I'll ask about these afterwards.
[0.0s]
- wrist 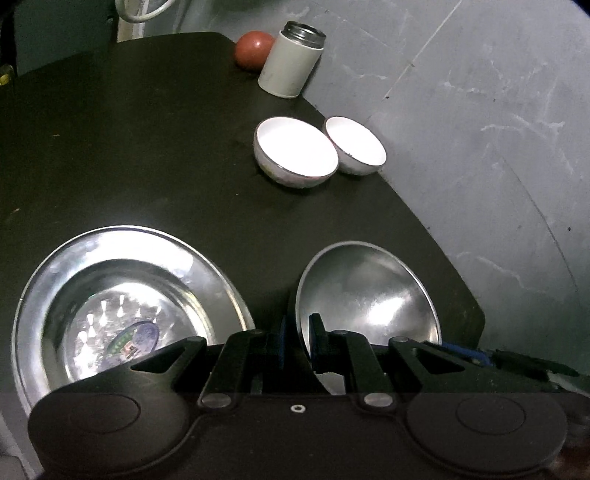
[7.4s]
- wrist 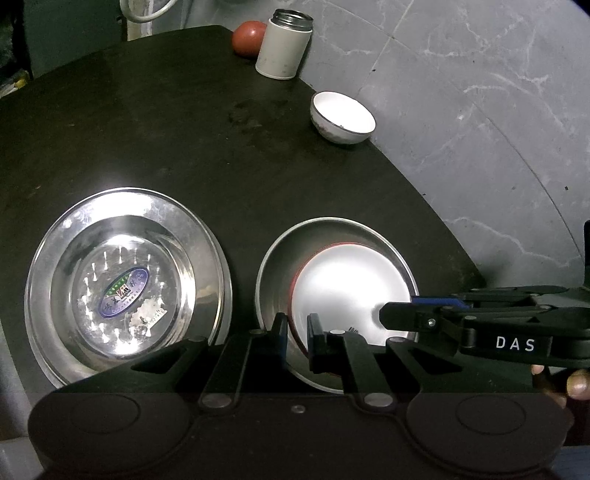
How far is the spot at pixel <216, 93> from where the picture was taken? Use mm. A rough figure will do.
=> 308 millimetres
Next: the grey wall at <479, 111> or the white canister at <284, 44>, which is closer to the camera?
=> The grey wall
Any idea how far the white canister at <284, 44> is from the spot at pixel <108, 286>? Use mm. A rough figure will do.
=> 369 millimetres
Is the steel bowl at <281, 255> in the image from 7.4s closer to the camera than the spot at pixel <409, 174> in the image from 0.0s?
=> Yes
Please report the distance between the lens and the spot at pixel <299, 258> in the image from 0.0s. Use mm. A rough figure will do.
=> 236 millimetres
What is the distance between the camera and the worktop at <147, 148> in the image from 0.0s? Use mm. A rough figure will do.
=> 225 millimetres
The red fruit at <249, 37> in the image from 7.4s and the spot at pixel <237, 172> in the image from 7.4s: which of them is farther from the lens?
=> The red fruit at <249, 37> in the image from 7.4s
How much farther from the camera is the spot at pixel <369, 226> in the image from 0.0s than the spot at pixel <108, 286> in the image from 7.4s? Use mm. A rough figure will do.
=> 122 millimetres
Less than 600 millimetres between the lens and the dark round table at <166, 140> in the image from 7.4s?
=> Yes
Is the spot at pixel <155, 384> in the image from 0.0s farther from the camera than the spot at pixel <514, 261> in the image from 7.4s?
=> No
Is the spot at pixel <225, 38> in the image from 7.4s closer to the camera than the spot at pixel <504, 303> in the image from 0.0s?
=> No
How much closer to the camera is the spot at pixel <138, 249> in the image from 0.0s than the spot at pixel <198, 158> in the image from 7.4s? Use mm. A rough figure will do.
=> 101 millimetres
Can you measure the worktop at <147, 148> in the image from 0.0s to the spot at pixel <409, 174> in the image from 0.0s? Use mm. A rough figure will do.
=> 309 millimetres
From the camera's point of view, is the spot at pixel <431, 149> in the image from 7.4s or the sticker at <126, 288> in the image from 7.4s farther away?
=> The spot at pixel <431, 149> in the image from 7.4s
